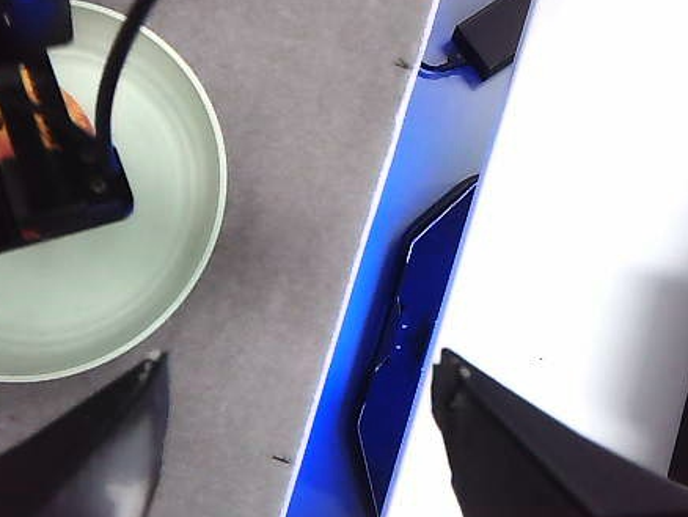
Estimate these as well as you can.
the green plate located at (150, 245) depth from viewpoint ... 37.2 cm
further back: point (533, 197) or point (87, 458) ... point (533, 197)
distance from camera to point (156, 253) ... 37.1 cm
the green plate located at (150, 245) distance from point (170, 173) ... 4.0 cm
measured depth of point (38, 46) ... 24.4 cm
point (170, 173) depth from viewpoint ... 37.5 cm
sensor-to-point (586, 186) distance ... 37.8 cm
